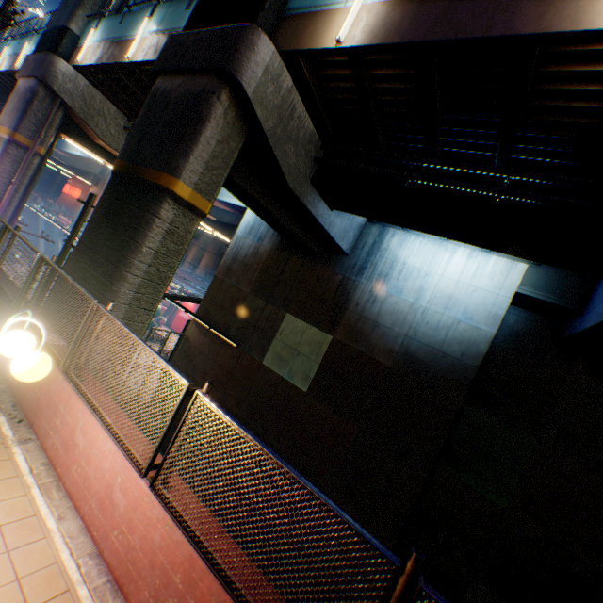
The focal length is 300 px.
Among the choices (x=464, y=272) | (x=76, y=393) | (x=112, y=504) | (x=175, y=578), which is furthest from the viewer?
(x=464, y=272)

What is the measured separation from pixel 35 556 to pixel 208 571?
1.97 m

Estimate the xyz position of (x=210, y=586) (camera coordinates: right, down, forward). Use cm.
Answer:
(-83, 261, 276)

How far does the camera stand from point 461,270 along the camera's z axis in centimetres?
1284

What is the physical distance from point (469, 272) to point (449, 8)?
9.18 metres

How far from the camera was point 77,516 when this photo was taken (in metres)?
3.72

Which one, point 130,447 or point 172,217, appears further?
point 172,217

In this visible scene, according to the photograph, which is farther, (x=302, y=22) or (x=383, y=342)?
(x=383, y=342)

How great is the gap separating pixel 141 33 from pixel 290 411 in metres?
17.3

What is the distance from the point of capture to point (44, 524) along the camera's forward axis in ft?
11.5

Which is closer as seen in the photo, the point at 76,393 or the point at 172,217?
the point at 76,393

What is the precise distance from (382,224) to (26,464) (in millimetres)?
14718

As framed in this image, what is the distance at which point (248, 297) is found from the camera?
1777 centimetres

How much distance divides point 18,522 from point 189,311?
14462mm

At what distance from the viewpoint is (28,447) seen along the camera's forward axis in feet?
14.3

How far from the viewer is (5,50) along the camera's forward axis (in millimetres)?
22766

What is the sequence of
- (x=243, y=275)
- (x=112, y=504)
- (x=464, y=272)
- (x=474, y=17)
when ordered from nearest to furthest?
(x=112, y=504) → (x=474, y=17) → (x=464, y=272) → (x=243, y=275)

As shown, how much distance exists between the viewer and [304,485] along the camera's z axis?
8.44ft

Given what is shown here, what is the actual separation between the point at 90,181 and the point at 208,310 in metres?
41.2

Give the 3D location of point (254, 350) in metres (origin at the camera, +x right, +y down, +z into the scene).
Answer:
(-2.58, 2.68, 16.66)

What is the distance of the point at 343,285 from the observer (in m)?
15.2

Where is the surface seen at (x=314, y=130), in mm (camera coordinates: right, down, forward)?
(422, -5667, 9992)

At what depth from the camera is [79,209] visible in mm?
47312
